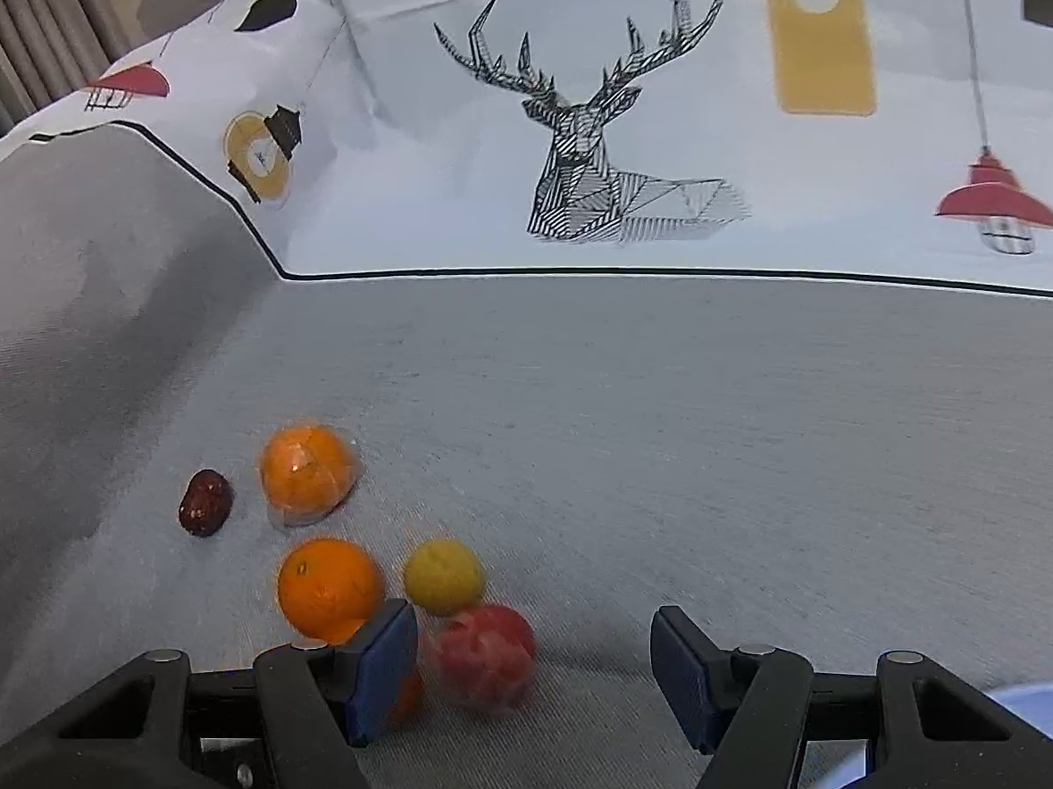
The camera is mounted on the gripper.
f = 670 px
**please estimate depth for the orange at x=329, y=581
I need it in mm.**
About 219 millimetres from the camera.

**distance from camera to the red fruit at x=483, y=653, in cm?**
The camera is 19.1 centimetres from the red fruit at x=483, y=653.

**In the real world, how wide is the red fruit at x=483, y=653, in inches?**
Just about 1.2 inches.

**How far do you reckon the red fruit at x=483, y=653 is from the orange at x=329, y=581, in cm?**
Approximately 6.4 centimetres.

